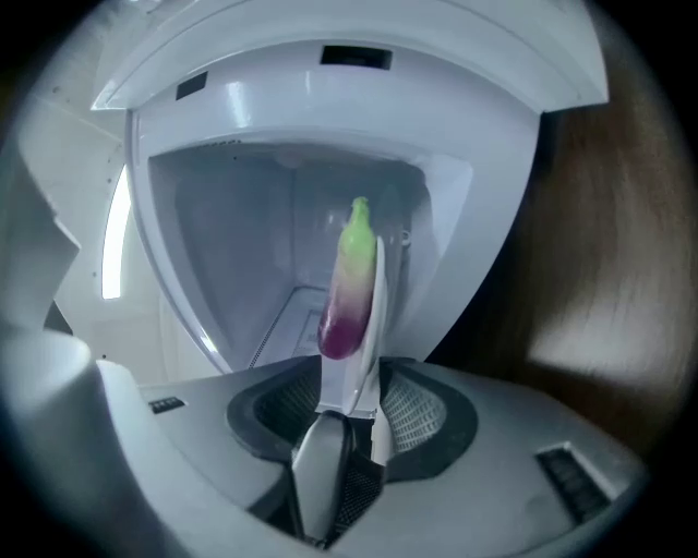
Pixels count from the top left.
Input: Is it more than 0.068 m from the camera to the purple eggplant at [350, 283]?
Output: yes
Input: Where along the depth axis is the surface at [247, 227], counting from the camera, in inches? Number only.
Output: 7
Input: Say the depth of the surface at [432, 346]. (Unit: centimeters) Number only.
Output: 11
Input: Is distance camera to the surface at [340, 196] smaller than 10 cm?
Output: no
